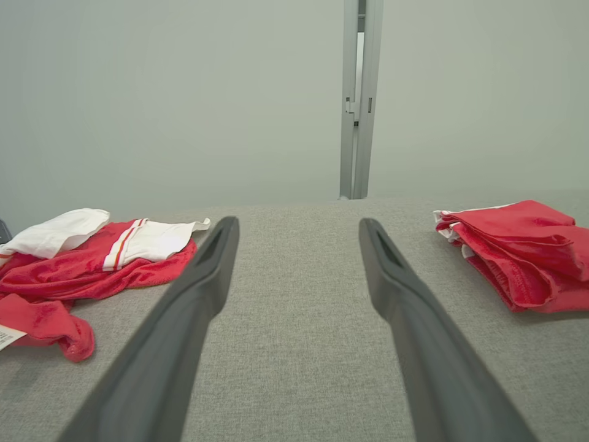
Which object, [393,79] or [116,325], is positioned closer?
[116,325]

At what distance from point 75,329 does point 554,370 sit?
1.268ft

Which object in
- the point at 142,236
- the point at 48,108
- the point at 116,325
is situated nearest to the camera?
the point at 116,325

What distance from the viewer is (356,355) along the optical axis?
247 millimetres

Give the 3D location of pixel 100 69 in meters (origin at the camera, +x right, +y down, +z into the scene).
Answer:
(-0.452, -0.354, 0.669)

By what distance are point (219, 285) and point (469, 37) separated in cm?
83.8

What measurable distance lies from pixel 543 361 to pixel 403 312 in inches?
9.89

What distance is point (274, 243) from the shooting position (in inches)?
15.37

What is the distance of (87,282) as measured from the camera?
1.016 feet

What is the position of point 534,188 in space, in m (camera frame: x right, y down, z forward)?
(0.688, -0.092, 0.848)

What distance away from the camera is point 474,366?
5.9cm

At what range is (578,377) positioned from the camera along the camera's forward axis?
224mm

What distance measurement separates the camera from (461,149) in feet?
2.58

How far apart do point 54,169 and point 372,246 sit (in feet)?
3.15

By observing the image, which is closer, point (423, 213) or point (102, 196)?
point (423, 213)

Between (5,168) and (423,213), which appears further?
(5,168)

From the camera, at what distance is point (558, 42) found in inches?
26.48

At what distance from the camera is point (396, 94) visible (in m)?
0.72

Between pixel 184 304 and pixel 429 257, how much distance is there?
1.091 ft

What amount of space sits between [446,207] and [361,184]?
0.36 m

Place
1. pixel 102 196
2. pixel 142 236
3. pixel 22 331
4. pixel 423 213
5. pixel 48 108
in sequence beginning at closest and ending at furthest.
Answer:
pixel 22 331
pixel 142 236
pixel 423 213
pixel 48 108
pixel 102 196

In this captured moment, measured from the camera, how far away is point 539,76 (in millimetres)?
707

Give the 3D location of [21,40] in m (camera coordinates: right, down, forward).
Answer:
(-0.622, -0.412, 0.629)
